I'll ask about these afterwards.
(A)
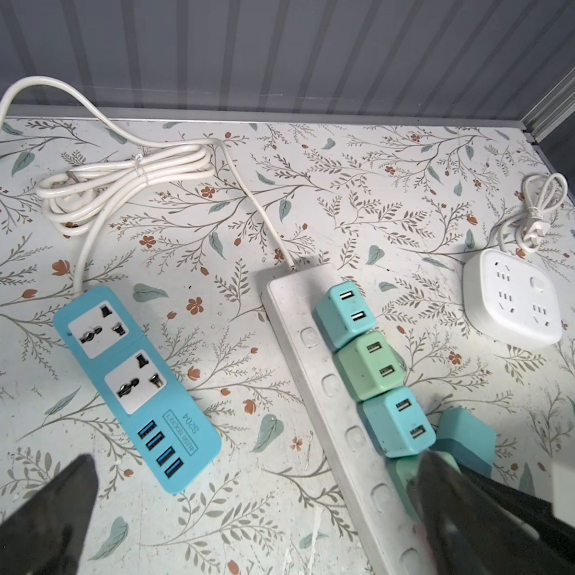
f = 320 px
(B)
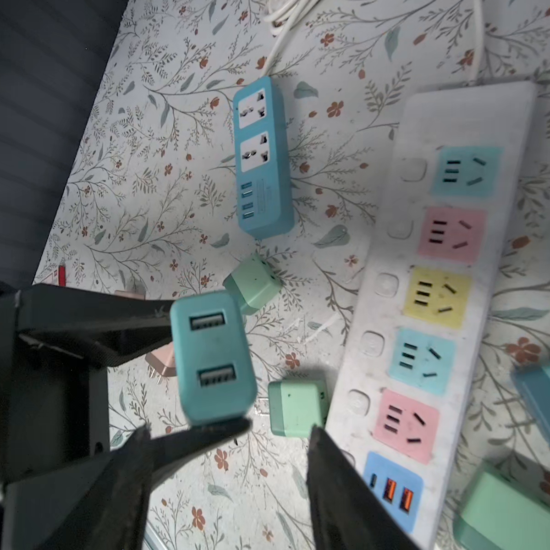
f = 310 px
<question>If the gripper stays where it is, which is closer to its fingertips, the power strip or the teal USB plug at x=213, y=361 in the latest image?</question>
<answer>teal USB plug</answer>
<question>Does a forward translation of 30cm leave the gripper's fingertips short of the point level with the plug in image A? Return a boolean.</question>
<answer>False</answer>
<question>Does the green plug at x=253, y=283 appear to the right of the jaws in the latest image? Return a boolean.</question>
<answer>True</answer>
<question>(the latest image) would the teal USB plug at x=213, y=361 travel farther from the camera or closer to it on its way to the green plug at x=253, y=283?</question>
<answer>farther</answer>
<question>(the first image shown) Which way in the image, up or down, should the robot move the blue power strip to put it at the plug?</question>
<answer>up</answer>
